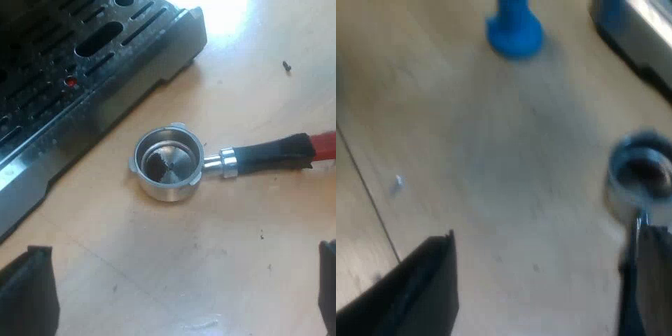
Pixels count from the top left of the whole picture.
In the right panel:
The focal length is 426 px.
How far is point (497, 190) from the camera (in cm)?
33.5
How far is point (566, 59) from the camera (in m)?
0.395
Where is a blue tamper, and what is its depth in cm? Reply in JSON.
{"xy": [515, 31], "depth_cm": 36.9}
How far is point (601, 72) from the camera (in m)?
0.389
